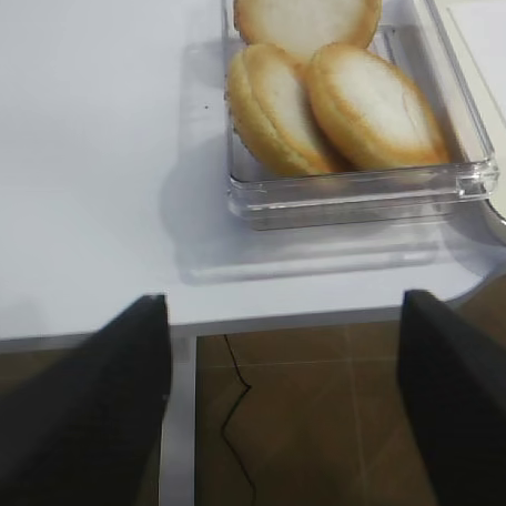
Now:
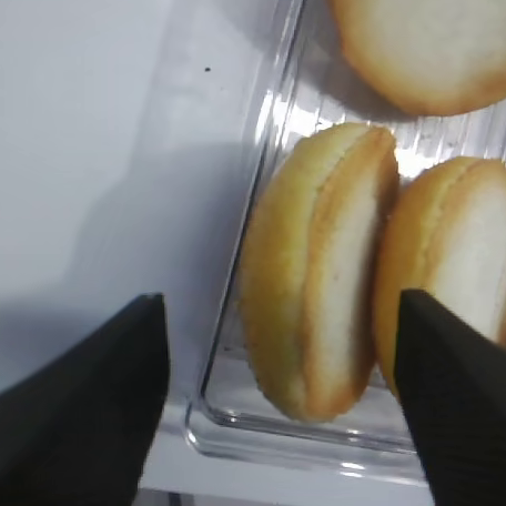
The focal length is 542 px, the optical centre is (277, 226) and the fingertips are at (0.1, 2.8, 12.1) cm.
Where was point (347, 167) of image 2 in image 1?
[260, 50]
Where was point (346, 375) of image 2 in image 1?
[309, 140]
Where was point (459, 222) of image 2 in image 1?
[339, 61]
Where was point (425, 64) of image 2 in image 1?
[308, 43]
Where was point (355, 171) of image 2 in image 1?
[267, 54]
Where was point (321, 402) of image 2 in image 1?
[289, 136]
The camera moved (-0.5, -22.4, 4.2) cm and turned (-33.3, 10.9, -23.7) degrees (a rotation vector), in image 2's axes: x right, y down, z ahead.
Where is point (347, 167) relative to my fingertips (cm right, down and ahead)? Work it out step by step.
In image 1: (260, 50)
Lens distortion: small
Without the rotation = (260, 50) rotated by (33.3, -10.9, 23.7) degrees = (321, -458)
Parallax in y = -458 − 167 = -625 px
Pixels from centre = -458 − 226 = -684 px
Depth = (focal length × move down − pixels from centre × move ahead) / parallax = (542 × (-22.4) − (-684) × 4.2) / (-625) = (-12140.8 − (-2872.8)) / (-625) = -9268 / (-625) = 14.8 cm
Right of the camera = (x − centre x) × depth / focal length = (347 − 277) × 14.8 / 542 = 1.9 cm
Down from the camera = (y − centre y) × depth / focal length = (167 − 226) × 14.8 / 542 = -1.6 cm
Offset = (right, down, depth) − fingertips = (1.9, -1.6, 14.8) − (0.1, 2.8, 12.1) = (1.8, -4.4, 2.7) cm
Between the fingers? no
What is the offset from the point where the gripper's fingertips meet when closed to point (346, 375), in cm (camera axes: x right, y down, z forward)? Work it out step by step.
In image 1: (309, 140)
Lens distortion: small
Without the rotation = (309, 140) rotated by (33.3, -10.9, 23.7) degrees = (322, -250)
Parallax in y = -250 − 375 = -625 px
Pixels from centre = -250 − 226 = -476 px
Depth = (focal length × move down − pixels from centre × move ahead) / parallax = (542 × (-22.4) − (-476) × 4.2) / (-625) = (-12140.8 − (-1999.2)) / (-625) = -10141.6 / (-625) = 16.2 cm
Right of the camera = (x − centre x) × depth / focal length = (346 − 277) × 16.2 / 542 = 2.1 cm
Down from the camera = (y − centre y) × depth / focal length = (375 − 226) × 16.2 / 542 = 4.5 cm
Offset = (right, down, depth) − fingertips = (2.1, 4.5, 16.2) − (0.1, 2.8, 12.1) = (2.0, 1.7, 4.1) cm
Between the fingers? no
